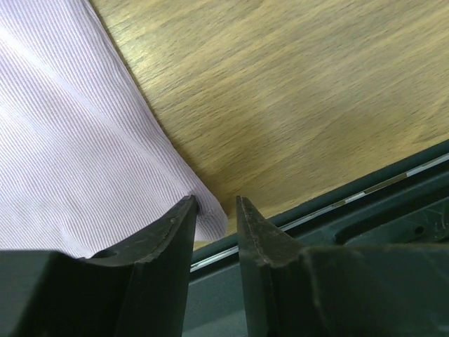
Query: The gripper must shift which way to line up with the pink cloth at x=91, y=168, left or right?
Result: left
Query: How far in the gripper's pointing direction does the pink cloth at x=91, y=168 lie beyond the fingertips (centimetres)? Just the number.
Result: 1.7
